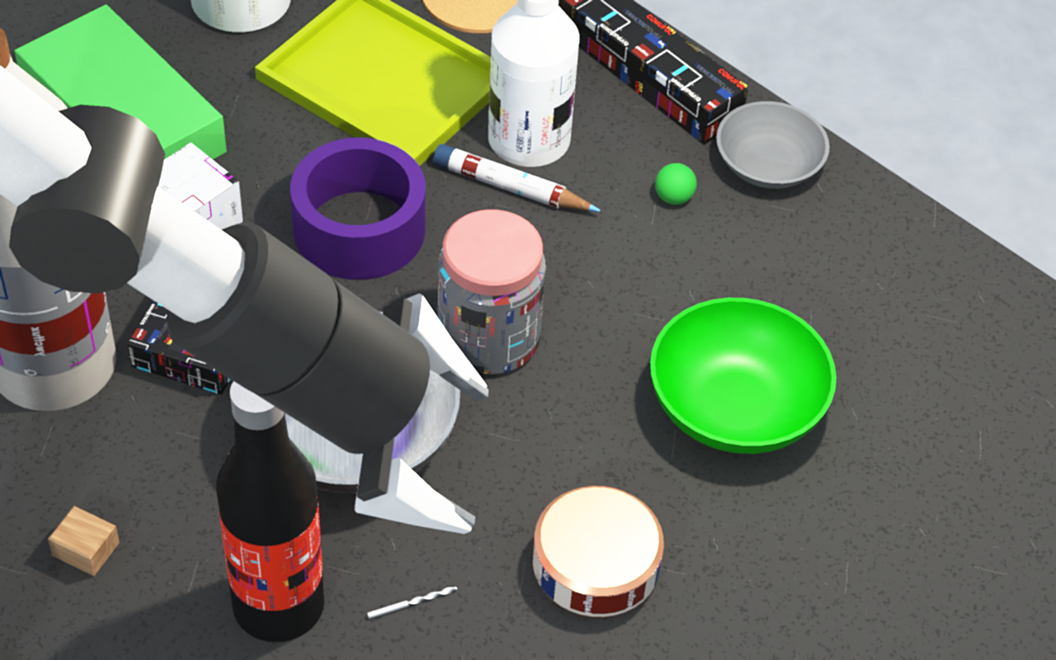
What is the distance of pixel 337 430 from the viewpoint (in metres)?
0.928

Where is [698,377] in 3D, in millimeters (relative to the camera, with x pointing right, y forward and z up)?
(122, 1466, -34)

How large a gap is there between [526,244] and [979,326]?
355mm

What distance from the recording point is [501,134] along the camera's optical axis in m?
1.578

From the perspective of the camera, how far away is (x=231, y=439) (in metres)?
1.421

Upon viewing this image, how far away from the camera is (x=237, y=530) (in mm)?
1228

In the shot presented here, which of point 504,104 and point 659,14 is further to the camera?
point 659,14

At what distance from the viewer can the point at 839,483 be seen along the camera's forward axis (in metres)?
1.419

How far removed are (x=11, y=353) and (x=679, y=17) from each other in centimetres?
180.5

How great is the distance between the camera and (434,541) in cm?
137.6

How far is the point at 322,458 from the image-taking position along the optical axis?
1409 millimetres

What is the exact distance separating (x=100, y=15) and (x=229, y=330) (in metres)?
0.815

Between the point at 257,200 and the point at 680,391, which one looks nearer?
the point at 680,391

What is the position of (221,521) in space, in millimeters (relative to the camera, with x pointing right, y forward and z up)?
(-186, 1245, -116)

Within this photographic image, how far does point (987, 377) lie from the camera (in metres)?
1.482

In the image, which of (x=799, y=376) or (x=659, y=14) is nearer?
(x=799, y=376)

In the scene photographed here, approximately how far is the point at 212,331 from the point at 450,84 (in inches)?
31.29
